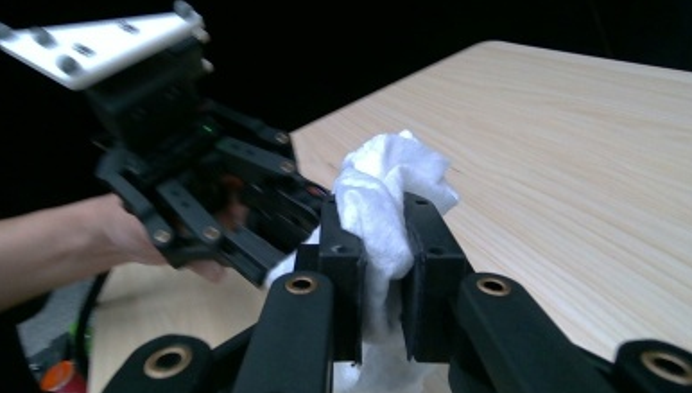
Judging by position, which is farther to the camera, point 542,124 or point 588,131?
point 542,124

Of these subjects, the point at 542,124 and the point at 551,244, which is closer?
the point at 551,244

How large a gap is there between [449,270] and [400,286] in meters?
0.02

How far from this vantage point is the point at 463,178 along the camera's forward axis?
1.160ft

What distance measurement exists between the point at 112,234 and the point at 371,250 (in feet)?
0.78

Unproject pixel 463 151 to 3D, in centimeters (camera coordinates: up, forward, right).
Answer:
(4.4, 38.5, 11.5)

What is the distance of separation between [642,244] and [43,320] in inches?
63.63

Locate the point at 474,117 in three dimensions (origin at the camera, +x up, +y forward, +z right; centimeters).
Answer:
(8.7, 43.0, 14.0)

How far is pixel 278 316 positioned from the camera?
60mm

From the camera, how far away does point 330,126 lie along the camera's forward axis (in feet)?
1.66

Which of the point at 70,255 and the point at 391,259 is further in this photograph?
the point at 70,255

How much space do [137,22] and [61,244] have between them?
18.3cm

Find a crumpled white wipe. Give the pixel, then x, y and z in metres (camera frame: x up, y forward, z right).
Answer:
(386, 194), at (0.000, 0.089, 0.009)

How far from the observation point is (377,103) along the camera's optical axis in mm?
525

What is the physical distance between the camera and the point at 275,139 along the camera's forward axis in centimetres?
20.0

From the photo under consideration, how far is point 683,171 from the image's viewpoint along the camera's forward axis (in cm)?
29.4

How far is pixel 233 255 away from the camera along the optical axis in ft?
0.54

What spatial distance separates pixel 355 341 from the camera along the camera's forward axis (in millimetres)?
76
